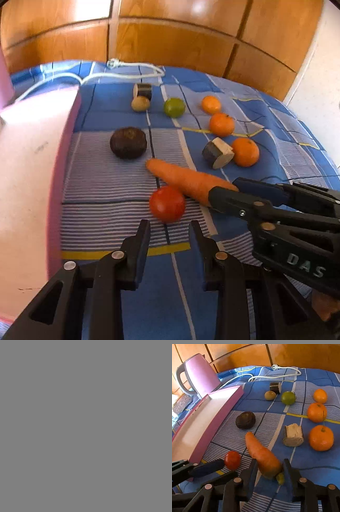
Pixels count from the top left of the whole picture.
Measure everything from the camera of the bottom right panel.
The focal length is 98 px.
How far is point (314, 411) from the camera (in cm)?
15.7
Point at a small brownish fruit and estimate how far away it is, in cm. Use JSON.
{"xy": [270, 395], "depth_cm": 23.1}
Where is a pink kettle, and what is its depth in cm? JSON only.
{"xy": [198, 376], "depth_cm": 29.4}
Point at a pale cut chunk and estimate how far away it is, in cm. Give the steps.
Location: (293, 435)
Endpoints: (290, 424), (294, 447)
Size in the image = √((294 - 290)² + (447 - 424)²) = 23 px
Physical size ≈ 3.4 cm
Distance = focal length × physical size / size in the image = 98 × 3.4 / 23 = 14.5 cm
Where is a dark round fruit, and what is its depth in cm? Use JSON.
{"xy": [245, 420], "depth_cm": 18.3}
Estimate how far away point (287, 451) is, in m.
0.148
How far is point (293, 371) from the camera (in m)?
0.311
